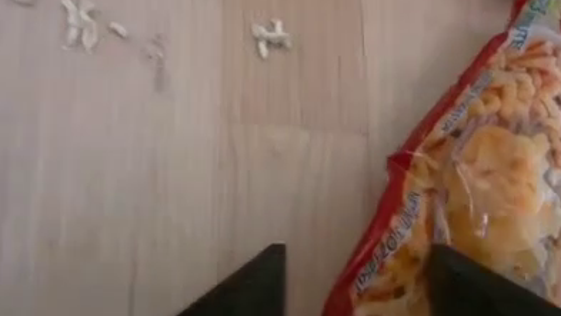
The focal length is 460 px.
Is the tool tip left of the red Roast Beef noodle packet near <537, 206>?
Yes
